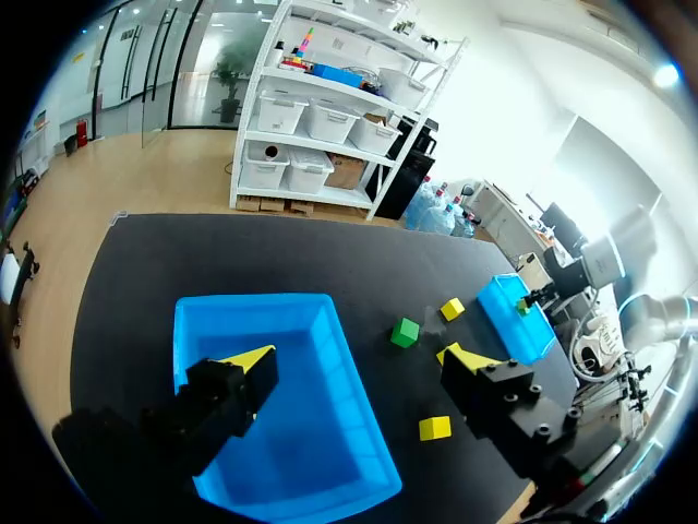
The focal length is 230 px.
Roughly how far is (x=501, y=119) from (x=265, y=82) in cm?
257.2

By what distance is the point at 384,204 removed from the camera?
1.901m

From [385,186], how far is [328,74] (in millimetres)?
940

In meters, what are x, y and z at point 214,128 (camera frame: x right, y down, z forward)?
(-1.825, -1.739, 2.068)

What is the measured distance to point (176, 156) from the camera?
1468 mm

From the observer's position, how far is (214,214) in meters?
0.346

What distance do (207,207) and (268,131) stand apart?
25.82 inches

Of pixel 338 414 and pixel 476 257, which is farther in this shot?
pixel 476 257

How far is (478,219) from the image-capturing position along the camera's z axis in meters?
2.171

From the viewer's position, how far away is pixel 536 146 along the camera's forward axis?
7.480ft

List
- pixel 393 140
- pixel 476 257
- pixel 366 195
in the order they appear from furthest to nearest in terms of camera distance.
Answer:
pixel 366 195 → pixel 393 140 → pixel 476 257

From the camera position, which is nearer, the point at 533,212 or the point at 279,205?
the point at 279,205

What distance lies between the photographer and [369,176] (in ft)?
6.292

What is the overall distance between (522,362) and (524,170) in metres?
3.500

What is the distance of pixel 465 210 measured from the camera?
1922 millimetres

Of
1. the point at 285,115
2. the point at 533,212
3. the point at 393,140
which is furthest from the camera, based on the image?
the point at 533,212

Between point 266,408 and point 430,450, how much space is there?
8.65 inches

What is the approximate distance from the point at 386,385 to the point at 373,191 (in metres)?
1.738

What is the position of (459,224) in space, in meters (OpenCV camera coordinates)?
(0.817, -0.344, 1.727)

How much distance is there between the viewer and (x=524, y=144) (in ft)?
7.390

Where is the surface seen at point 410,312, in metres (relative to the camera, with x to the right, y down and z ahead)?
(0.089, 0.080, 0.387)

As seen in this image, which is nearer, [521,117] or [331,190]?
[331,190]

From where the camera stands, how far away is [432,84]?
1.375 m
